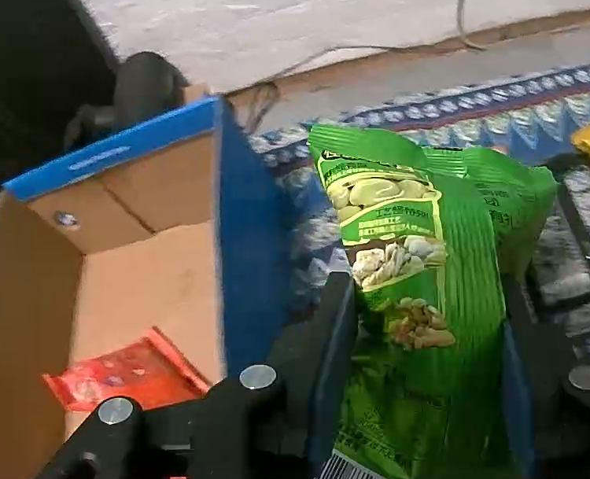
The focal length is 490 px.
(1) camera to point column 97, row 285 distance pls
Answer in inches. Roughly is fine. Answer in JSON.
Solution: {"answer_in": 16}
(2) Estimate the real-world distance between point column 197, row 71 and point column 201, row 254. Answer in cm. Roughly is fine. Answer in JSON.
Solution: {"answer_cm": 70}
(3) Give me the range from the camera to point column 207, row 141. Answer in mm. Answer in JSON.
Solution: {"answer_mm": 328}
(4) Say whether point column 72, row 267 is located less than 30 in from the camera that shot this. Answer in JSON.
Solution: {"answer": true}
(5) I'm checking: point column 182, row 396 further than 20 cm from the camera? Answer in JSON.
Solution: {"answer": true}
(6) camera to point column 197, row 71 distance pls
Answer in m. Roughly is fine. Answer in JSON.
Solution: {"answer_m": 0.98}
